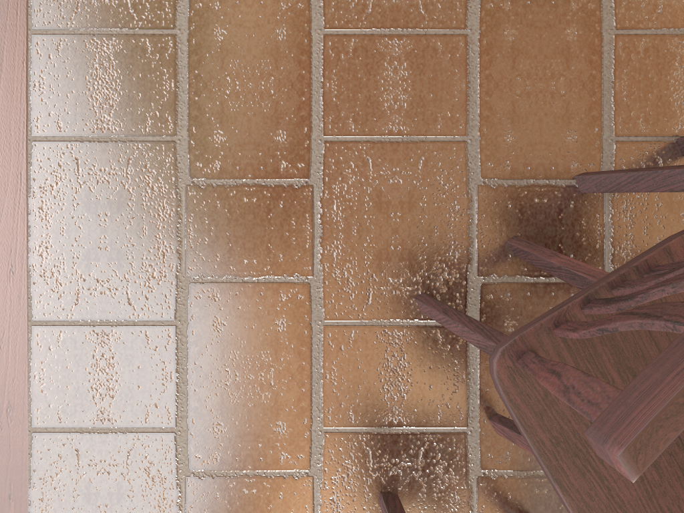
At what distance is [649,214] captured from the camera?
1666mm

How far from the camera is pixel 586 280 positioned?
3.75 feet

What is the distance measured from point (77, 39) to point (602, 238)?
158cm

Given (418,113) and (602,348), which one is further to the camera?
(418,113)

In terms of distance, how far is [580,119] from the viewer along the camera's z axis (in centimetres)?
167

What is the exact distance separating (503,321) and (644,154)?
615 mm

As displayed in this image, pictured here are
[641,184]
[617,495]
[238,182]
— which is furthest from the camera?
[238,182]

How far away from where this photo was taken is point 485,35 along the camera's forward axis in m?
1.67

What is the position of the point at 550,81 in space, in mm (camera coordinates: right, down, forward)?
(587, -493, 1666)

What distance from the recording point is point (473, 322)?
1.24 meters

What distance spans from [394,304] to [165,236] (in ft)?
2.20

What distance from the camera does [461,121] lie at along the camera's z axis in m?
1.67

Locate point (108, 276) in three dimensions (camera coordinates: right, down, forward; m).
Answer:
(-0.66, 0.06, 1.67)

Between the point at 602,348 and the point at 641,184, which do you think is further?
the point at 641,184

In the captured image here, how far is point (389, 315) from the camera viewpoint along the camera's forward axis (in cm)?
167

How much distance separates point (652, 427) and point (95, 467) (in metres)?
1.66

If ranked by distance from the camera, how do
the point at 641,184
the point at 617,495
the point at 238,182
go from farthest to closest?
1. the point at 238,182
2. the point at 641,184
3. the point at 617,495

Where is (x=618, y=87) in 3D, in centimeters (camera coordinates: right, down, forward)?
(78, -47, 167)

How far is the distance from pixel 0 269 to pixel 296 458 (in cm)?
99

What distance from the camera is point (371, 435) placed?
1.67 m

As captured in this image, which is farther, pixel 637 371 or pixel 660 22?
pixel 660 22

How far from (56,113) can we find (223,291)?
0.69 m

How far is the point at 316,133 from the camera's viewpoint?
167 centimetres
